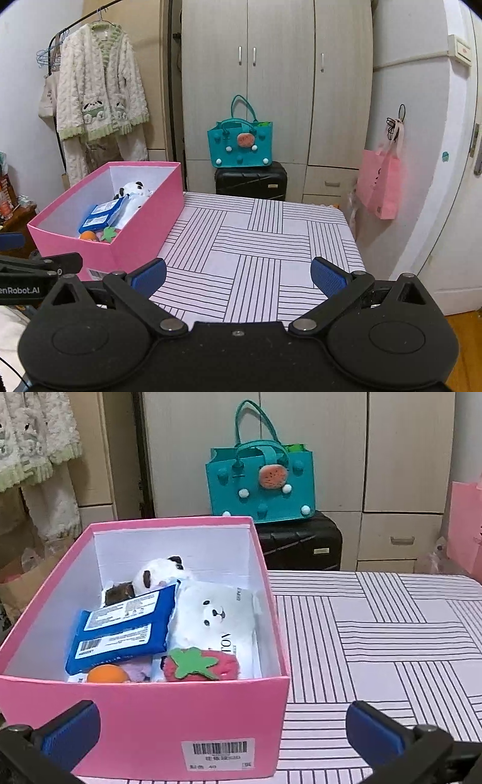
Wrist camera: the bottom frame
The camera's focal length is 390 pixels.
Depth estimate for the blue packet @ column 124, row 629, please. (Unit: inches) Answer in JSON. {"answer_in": 14.4}
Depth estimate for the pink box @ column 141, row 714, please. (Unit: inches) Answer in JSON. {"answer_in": 9.0}
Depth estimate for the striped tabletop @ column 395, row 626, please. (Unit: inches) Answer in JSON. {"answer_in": 17.9}
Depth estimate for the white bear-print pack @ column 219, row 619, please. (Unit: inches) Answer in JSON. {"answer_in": 15.3}
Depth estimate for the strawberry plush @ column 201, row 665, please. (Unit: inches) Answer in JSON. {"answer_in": 11.7}
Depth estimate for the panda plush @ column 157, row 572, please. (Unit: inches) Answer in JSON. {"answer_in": 16.8}
